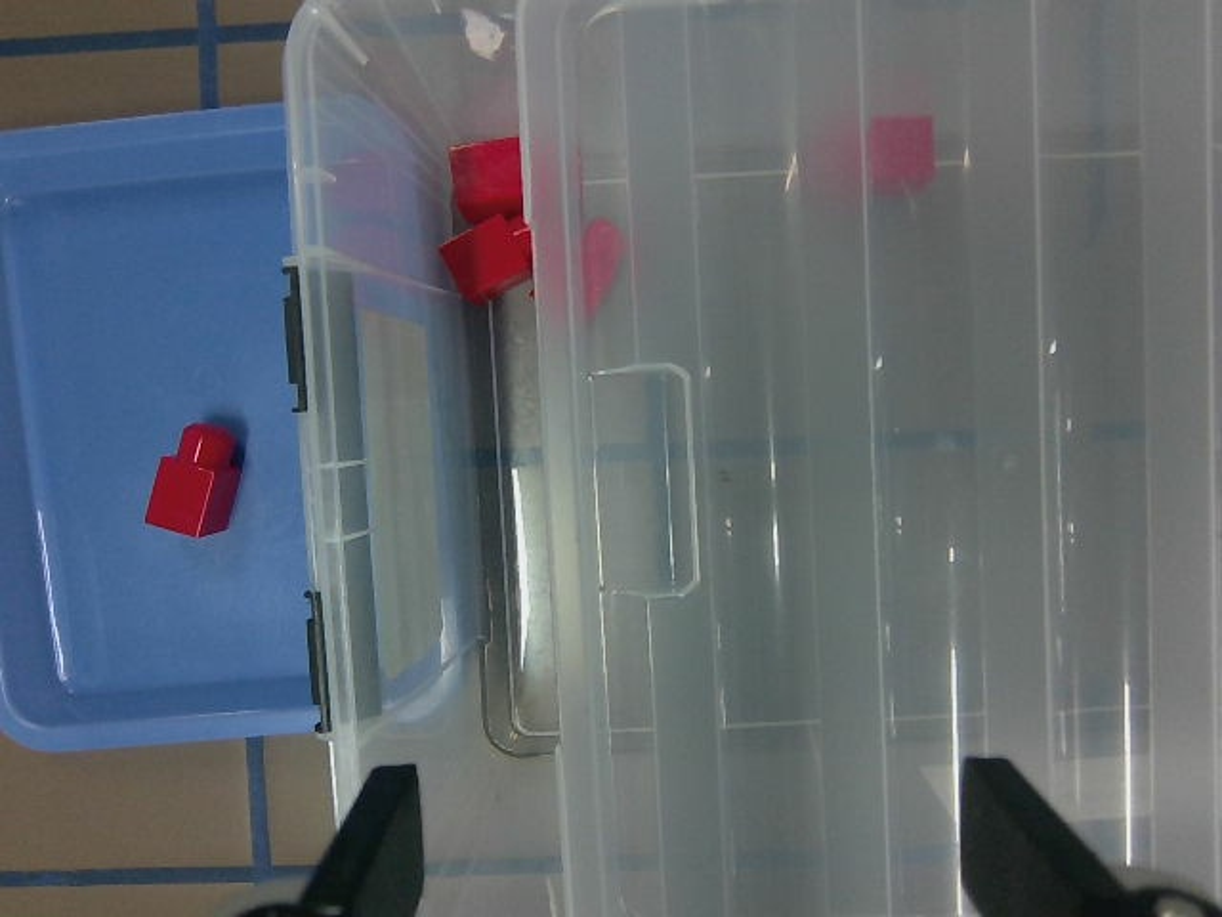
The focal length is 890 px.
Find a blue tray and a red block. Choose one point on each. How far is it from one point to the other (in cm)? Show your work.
Blue tray: at (146, 635), depth ≈ 50.2 cm
Red block: at (193, 495), depth ≈ 46.9 cm
Difference in the image plane ≈ 9.1 cm
Depth difference = 50.2 - 46.9 = 3.3 cm
Total distance = sqrt(difference in the image plane^2 + depth difference^2) = sqrt(9.1^2 + 3.3^2) = 9.7 cm
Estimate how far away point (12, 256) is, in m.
0.488
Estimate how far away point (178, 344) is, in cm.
49.0
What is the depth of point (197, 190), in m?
0.483
